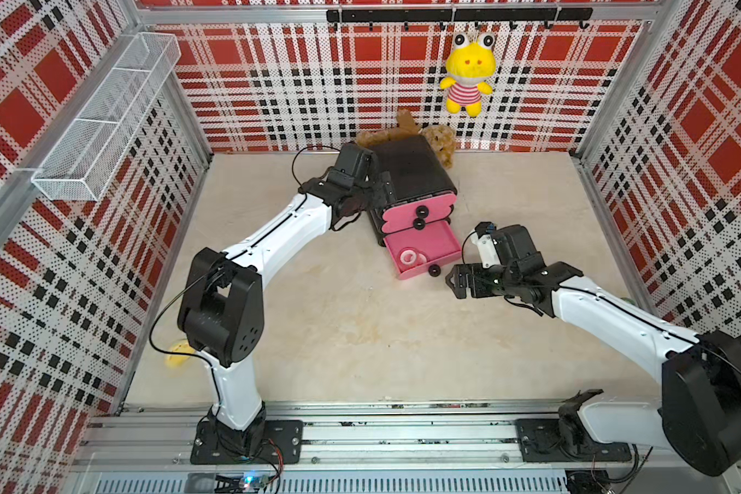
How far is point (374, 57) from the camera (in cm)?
105.6
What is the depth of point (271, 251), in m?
0.531
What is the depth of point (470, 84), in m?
1.000
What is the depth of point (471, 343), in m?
0.874
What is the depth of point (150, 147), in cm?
100.5
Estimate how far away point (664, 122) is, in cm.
93.8
